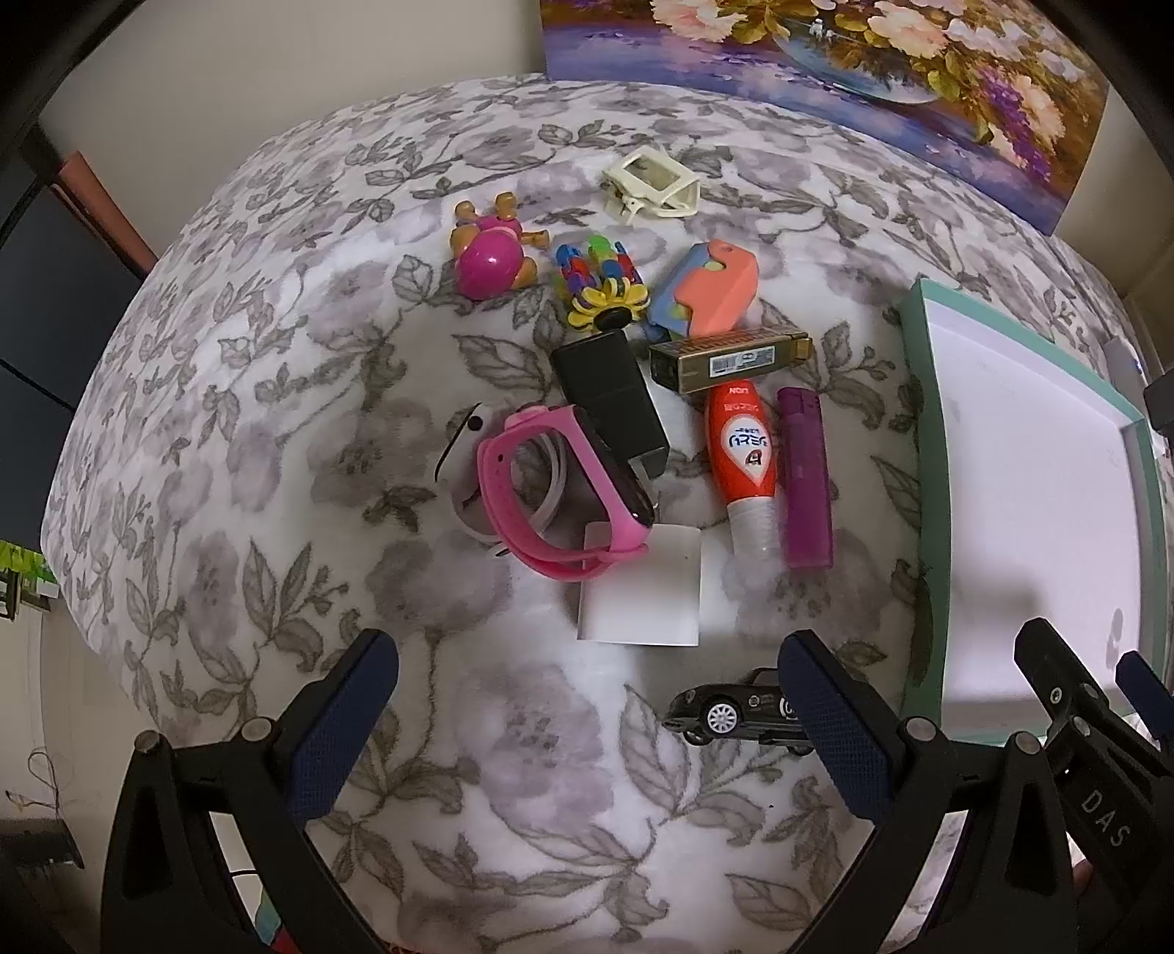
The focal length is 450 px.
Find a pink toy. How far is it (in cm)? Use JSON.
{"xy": [491, 263], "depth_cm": 19.4}
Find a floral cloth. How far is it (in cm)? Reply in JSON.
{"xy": [242, 505], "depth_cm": 20.1}
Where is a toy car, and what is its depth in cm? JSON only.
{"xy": [752, 710], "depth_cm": 12.9}
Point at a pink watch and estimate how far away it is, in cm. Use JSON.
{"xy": [621, 494], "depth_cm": 12.9}
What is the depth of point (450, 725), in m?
0.163
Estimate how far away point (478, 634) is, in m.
0.173
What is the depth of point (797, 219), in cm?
22.4
